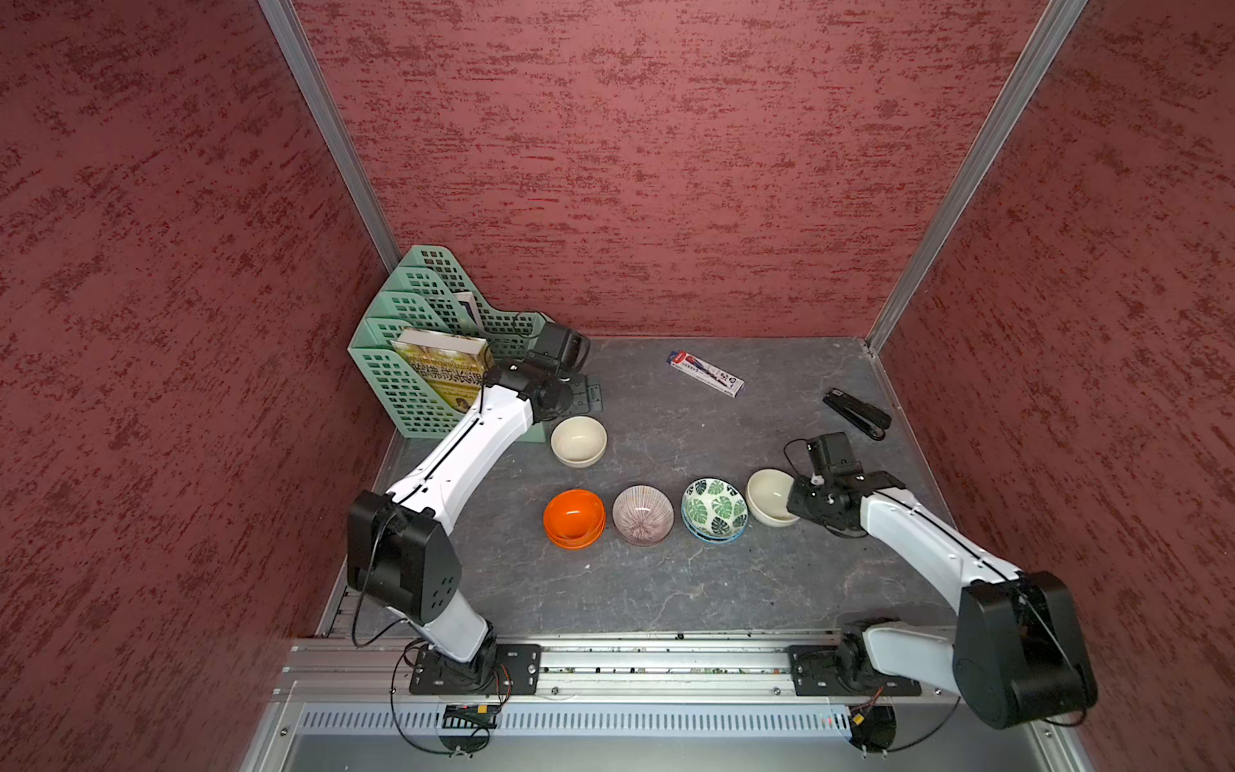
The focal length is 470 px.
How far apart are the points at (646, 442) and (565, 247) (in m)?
0.48
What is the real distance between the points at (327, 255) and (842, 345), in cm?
118.5
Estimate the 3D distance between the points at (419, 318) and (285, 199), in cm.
30.2
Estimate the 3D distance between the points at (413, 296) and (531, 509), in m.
0.49
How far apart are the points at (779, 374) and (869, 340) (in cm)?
30.4
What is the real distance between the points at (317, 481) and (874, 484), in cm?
91.5
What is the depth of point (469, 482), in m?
0.50
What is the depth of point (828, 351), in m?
1.22
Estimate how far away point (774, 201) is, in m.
0.96
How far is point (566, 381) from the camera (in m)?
0.77
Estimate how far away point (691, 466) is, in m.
0.99
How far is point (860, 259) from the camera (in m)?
1.08
